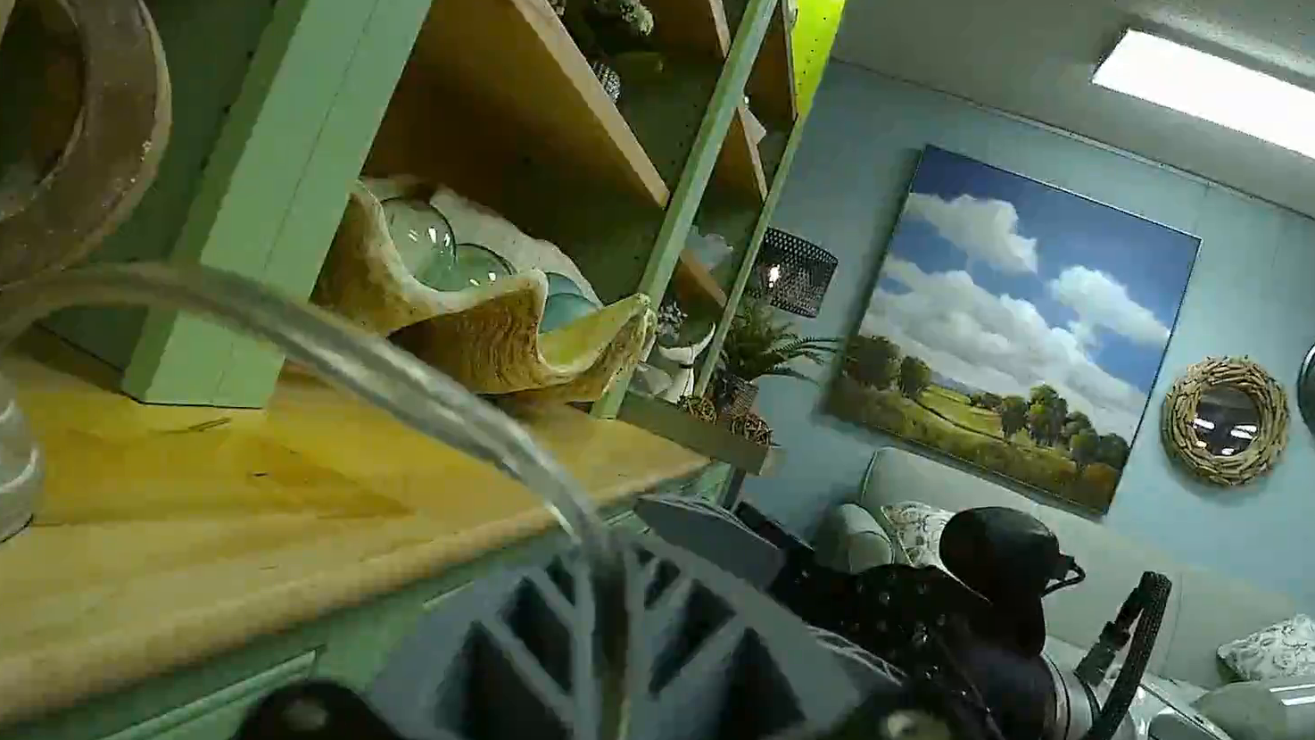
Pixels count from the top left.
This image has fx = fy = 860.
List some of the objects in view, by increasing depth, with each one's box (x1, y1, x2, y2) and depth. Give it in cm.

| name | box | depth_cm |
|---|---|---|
| patterned throw pillow | [875, 502, 955, 570] | 291.0 |
| green potted plant | [712, 292, 841, 444] | 311.2 |
| beige sofa | [817, 448, 1305, 693] | 328.2 |
| round woven mirror | [1162, 357, 1289, 486] | 350.4 |
| landscape painting | [826, 146, 1199, 512] | 368.5 |

